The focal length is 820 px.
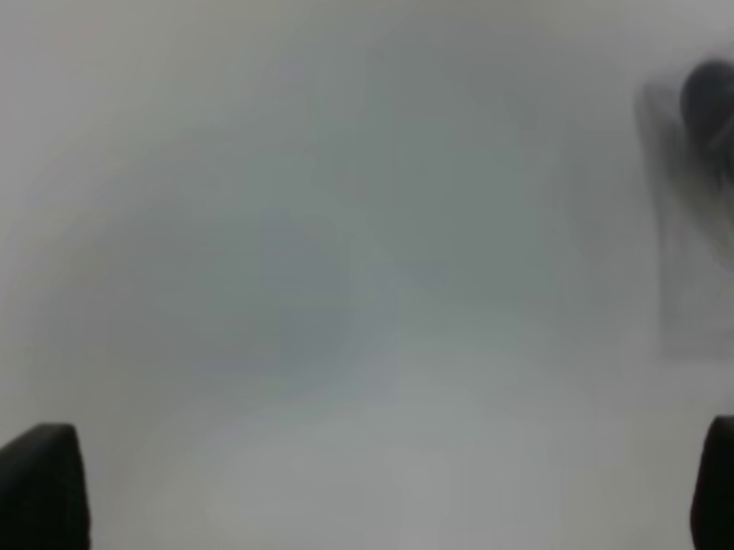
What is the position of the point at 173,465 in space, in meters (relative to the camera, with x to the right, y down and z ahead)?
(-0.082, 0.081, 0.350)

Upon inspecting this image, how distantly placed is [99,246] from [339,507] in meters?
0.175

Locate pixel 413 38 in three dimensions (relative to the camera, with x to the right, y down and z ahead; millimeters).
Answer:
(27, -137, 476)

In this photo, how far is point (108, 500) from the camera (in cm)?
34.3

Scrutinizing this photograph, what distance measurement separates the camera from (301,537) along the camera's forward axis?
332mm

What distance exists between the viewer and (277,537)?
333 mm

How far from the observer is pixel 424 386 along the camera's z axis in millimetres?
368

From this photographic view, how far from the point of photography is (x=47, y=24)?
1.546 feet

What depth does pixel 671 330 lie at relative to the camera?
0.381 m

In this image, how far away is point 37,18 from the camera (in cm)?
47.4

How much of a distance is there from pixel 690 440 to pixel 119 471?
242 mm

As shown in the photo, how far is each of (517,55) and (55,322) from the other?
11.35 inches

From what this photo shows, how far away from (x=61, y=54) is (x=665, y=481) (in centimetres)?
38.1

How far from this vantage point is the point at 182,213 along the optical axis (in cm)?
41.3

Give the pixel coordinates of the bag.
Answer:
[717, 232]
